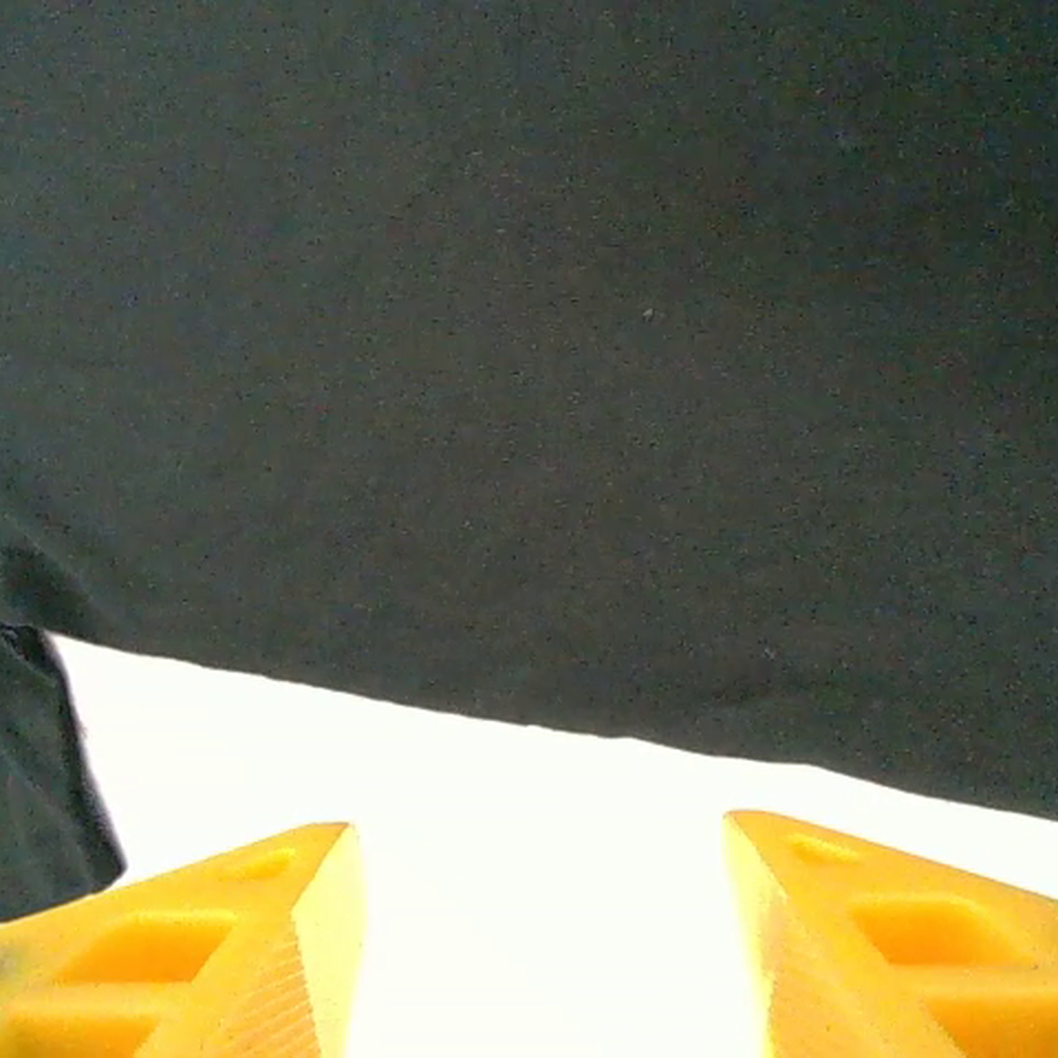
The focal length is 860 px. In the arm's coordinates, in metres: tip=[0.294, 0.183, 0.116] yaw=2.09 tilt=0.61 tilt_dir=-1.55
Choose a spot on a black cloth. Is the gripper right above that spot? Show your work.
Black cloth: pixel (710, 375)
Going straight down, the gripper lands at: (793, 628)
Error right in the image: about -0.018 m
Error up in the image: about 0.052 m
Image right, in the arm's axes = (cos(yaw), sin(yaw)) = (cos(2.09), sin(2.09)) = (-0.496, 0.868)
Image up, in the arm's axes = (-sin(yaw), cos(yaw)) = (-0.868, -0.496)
Move = error right * image right + error up * image up = -0.018 * (-0.496, 0.868) + 0.052 * (-0.868, -0.496) = (-0.036, -0.041) m
New position = tip + move = (0.294, 0.183) + (-0.036, -0.041) = (0.258, 0.142) m
Distance to move = sqrt((-0.036)^2 + (-0.041)^2) = 0.055 m
Lined up (within 0.02 m)? 0.055 >= 0.02, so no
